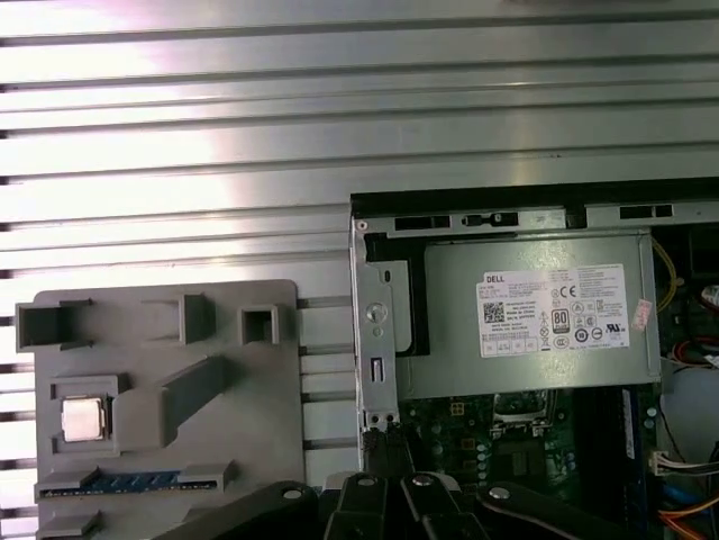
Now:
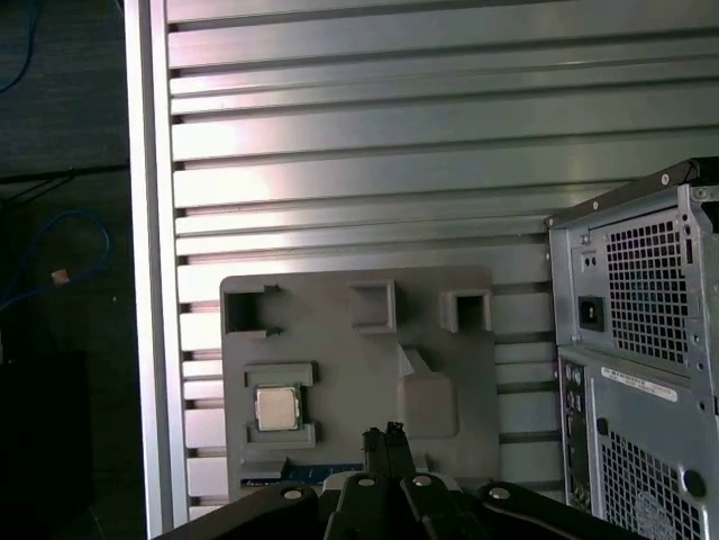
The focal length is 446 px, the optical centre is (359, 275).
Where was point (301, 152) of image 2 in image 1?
[125, 170]
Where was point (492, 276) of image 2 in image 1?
[298, 290]
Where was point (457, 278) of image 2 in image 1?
[265, 293]
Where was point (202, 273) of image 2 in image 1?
[22, 287]
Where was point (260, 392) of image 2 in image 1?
[66, 403]
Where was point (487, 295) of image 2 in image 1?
[272, 310]
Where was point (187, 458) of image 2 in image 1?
[1, 470]
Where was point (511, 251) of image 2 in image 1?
[319, 267]
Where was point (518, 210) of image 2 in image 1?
[326, 229]
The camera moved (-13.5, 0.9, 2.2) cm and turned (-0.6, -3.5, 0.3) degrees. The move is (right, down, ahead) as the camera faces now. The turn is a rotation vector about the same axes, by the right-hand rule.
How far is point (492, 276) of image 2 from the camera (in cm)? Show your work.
Match in image 1: (298, 290)
Lens distortion: small
With the camera's turn undone = (298, 290) rotated by (0.6, 3.5, -0.3) degrees = (326, 285)
Shift in x = 326 - 492 = -166 px
Pixels from centre = 326 - 359 = -33 px
Depth = (focal length × move right - pixels from centre × move ahead) / shift = (446 × (-13.5) - (-33) × 2.2) / (-166) = (-6021 - (-72.6)) / (-166) = -5948.4 / (-166) = 35.8 cm
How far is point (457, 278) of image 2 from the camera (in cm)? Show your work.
Match in image 1: (265, 293)
Lens distortion: small
With the camera's turn undone = (265, 293) rotated by (0.6, 3.5, -0.3) degrees = (293, 289)
Shift in x = 293 - 457 = -164 px
Pixels from centre = 293 - 359 = -66 px
Depth = (focal length × move right - pixels from centre × move ahead) / shift = (446 × (-13.5) - (-66) × 2.2) / (-164) = (-6021 - (-145.2)) / (-164) = -5875.8 / (-164) = 35.8 cm
